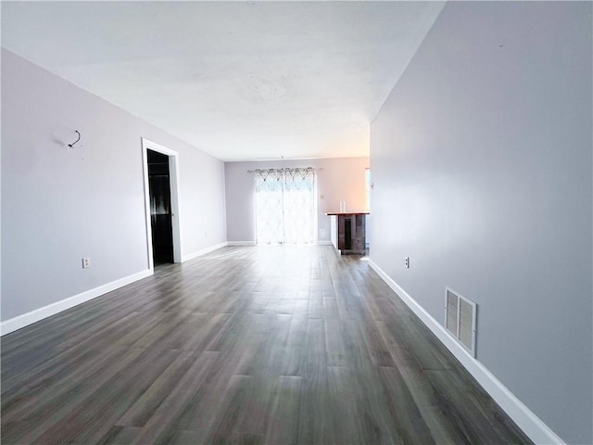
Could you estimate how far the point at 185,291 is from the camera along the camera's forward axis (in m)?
3.20

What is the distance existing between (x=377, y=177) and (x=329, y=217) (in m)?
3.64

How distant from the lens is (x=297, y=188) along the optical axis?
7.34 metres

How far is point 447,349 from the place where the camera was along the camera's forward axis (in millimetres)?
1736

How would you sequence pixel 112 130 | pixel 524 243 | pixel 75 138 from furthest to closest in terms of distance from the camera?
pixel 112 130
pixel 75 138
pixel 524 243

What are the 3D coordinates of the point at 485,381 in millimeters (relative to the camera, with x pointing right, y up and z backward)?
(1013, -854, -1353)

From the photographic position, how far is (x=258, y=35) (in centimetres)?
206

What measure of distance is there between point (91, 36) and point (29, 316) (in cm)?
249

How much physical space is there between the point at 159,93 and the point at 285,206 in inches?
183

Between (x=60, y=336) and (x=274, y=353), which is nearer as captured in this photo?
(x=274, y=353)

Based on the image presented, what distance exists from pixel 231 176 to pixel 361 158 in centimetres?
388

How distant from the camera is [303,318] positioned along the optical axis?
2.30 meters

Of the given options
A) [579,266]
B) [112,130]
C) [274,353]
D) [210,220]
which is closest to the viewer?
[579,266]

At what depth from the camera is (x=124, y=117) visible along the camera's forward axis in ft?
11.7

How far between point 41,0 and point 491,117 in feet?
9.51

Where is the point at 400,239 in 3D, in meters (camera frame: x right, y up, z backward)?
(1.16, -0.19, -2.79)

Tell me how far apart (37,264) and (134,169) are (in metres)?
1.83

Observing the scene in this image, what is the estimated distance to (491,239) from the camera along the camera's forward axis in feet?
4.30

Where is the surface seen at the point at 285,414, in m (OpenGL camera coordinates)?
(-0.05, -0.93, -1.22)

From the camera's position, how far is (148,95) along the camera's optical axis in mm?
3131

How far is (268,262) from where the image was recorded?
487cm

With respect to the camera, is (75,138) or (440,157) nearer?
(440,157)
